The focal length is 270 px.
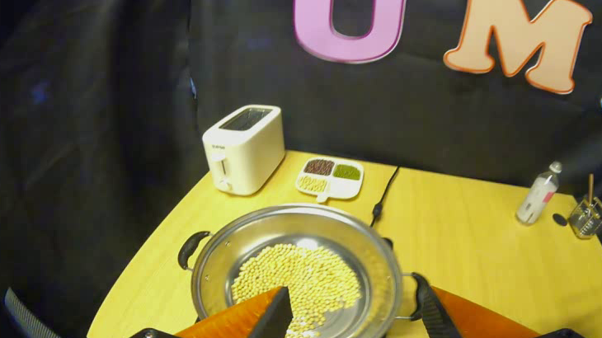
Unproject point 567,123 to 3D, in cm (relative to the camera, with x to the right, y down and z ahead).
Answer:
(65.4, -15.1, 39.8)

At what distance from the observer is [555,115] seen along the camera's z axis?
0.409 meters

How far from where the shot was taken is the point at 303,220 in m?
0.361

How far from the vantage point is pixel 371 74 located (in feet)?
1.849

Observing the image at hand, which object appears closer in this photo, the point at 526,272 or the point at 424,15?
the point at 526,272

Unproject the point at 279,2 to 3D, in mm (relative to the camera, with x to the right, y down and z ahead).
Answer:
(-81, -474, 542)

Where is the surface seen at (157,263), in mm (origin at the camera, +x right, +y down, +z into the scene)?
(-291, 197, 433)

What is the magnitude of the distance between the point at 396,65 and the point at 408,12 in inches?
5.80

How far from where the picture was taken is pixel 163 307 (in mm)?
350

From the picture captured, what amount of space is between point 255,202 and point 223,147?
154mm

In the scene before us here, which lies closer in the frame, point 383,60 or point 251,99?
point 383,60

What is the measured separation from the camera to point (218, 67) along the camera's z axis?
2.331 ft

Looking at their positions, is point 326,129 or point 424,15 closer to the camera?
point 424,15

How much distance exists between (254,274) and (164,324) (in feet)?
0.676

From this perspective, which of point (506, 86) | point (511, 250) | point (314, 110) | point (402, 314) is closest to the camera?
point (402, 314)

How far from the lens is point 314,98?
661mm

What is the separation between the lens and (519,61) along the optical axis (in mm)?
381

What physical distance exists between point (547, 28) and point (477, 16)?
0.580 ft

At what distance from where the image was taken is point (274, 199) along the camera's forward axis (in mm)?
591

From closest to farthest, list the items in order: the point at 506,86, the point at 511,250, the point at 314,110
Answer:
the point at 511,250, the point at 506,86, the point at 314,110

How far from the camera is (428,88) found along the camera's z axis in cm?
52.8

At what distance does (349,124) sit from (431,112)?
21.3 cm

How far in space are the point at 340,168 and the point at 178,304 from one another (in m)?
0.515
